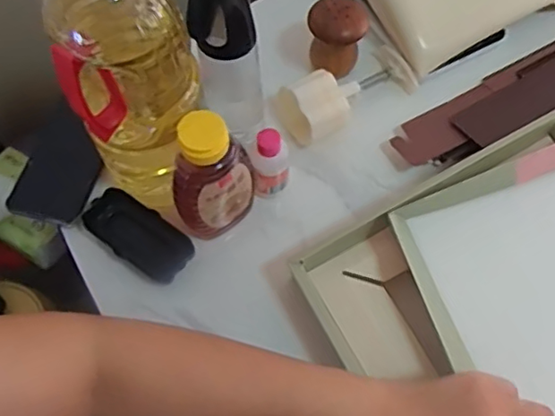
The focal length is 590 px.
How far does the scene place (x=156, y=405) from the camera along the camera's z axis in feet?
1.317

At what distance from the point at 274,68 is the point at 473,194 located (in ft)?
1.004

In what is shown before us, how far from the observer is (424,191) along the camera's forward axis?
522 mm

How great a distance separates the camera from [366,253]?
54.1 cm

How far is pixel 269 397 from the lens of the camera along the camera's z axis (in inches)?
16.43

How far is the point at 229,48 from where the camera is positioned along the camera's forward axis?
50.0 cm

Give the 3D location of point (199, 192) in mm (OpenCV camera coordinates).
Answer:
(-67, -13, 504)

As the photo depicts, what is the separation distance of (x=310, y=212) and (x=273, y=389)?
231 mm

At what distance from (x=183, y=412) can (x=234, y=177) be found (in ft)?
0.654

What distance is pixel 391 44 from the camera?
667 millimetres

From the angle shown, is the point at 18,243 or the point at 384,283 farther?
the point at 18,243

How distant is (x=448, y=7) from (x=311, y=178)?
233 mm

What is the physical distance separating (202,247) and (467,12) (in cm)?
37.0

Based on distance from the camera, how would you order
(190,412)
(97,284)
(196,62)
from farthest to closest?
(97,284) > (196,62) > (190,412)

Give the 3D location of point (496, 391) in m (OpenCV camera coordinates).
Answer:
(0.155, 0.130, 0.419)

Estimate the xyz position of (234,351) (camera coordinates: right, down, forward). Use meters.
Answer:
(-0.031, 0.104, 0.427)

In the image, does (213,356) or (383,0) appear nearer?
(213,356)

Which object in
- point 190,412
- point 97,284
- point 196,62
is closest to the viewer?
point 190,412

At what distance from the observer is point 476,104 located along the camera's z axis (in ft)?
2.050

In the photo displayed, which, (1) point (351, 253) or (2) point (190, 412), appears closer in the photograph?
(2) point (190, 412)

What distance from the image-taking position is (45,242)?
27.30 inches

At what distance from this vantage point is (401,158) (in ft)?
2.032

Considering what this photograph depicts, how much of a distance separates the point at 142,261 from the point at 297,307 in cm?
17.2
